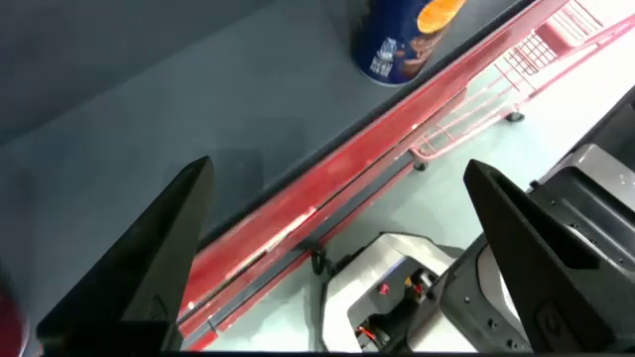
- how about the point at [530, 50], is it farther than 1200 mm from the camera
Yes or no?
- no
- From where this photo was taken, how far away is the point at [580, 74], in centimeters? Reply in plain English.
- In camera coordinates, the point at [580, 74] has a depth of 159.1 cm.
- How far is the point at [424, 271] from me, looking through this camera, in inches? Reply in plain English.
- The distance from the camera to the point at [424, 271] is 40.2 in.
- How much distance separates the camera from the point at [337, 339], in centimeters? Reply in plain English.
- Measured from the camera, the point at [337, 339] is 89.7 cm away.
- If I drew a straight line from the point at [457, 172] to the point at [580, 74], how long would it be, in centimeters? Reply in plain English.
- The direct distance between the point at [457, 172] and the point at [580, 74] works out to 91.8 cm.
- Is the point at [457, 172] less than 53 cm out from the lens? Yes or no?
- no
